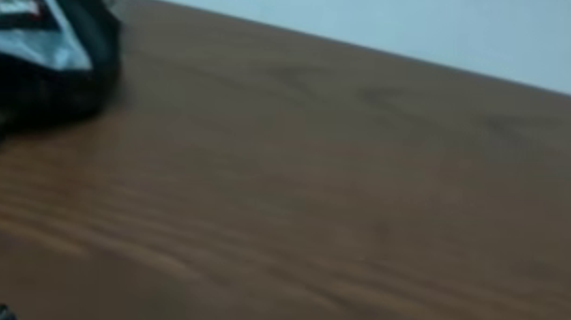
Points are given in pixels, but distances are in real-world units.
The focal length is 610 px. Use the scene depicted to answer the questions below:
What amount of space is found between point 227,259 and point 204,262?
0.042 ft

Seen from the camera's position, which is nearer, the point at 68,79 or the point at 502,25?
the point at 68,79

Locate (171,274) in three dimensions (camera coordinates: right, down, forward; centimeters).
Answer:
(-5.9, 5.9, 32.5)

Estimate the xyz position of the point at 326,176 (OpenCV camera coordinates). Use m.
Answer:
(0.029, 0.011, 0.421)

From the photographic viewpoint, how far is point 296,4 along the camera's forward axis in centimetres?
59.6

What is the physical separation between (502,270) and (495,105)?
0.230m

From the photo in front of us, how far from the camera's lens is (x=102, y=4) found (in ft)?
1.277

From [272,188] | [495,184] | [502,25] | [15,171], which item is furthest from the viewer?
[502,25]

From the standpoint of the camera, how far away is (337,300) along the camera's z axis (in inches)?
13.06

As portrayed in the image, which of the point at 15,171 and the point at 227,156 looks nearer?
the point at 15,171

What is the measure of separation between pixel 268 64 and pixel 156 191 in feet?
0.679

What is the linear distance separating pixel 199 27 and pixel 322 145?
20.1cm

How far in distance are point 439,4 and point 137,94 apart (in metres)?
0.304

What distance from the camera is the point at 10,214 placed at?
33.9 centimetres

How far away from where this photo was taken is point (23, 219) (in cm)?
33.7

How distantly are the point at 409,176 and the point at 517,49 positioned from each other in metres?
0.244

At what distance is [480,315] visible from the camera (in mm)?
342

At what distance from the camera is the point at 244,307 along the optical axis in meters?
0.317

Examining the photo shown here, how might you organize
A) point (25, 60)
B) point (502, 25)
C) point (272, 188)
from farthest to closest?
1. point (502, 25)
2. point (272, 188)
3. point (25, 60)

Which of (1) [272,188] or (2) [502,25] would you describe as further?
(2) [502,25]

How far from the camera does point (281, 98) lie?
0.496 metres

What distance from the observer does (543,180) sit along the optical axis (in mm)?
470

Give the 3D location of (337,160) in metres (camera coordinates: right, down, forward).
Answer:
(0.038, 0.000, 0.441)
